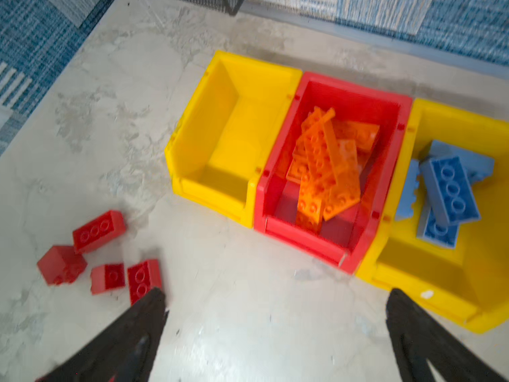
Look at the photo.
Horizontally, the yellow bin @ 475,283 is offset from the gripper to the right.
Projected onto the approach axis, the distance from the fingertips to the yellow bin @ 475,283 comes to 9.2 centimeters.
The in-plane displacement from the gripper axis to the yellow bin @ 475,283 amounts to 20.0 centimeters right and 10.1 centimeters down.
